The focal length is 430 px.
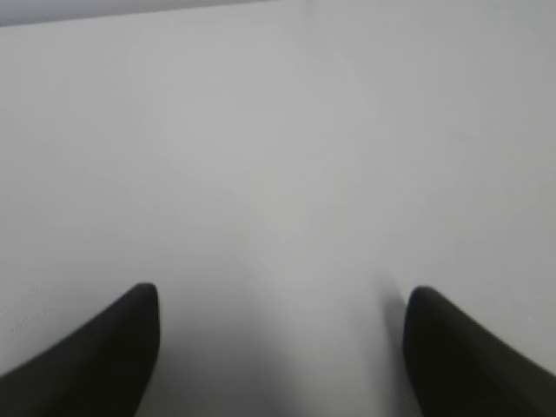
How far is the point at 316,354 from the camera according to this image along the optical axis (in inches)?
4.92

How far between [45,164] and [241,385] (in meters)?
0.129

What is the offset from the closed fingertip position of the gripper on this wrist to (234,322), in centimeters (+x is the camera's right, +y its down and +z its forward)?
(-1.6, 0.8, 1.1)

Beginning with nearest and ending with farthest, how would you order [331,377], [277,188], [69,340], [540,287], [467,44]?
1. [69,340]
2. [331,377]
3. [540,287]
4. [277,188]
5. [467,44]

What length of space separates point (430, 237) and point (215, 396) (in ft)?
0.298

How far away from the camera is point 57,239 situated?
15.5 cm

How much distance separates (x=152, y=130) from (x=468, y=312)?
0.152 m

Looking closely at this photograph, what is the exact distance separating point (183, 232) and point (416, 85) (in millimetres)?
149

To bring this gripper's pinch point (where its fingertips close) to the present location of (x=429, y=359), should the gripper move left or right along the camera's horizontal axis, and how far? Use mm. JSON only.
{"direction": "right", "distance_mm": 34}

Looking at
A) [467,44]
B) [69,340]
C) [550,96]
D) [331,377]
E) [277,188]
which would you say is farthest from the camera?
[467,44]

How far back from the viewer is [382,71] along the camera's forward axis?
240 mm

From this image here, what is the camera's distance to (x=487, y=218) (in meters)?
0.162

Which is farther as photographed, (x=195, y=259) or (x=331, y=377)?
(x=195, y=259)

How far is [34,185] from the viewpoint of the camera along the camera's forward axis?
175 mm

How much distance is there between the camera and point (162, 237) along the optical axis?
156mm

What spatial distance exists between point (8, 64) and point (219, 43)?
0.397ft

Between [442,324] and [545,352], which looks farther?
[545,352]

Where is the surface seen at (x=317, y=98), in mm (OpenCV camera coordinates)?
(20, -50, 221)

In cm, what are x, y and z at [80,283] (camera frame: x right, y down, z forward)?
(-6.5, 2.9, 14.2)

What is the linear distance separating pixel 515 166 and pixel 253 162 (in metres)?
0.112

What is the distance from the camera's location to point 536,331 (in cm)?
13.0

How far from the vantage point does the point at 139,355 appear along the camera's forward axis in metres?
0.106

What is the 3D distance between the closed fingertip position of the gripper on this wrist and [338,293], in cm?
2.5

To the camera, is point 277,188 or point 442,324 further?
point 277,188

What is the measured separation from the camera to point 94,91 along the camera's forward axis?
22.6cm

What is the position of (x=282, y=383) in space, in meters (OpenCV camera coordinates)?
(0.001, 0.053, 0.120)

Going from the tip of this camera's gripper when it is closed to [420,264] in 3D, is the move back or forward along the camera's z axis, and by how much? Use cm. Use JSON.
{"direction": "forward", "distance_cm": 2.7}
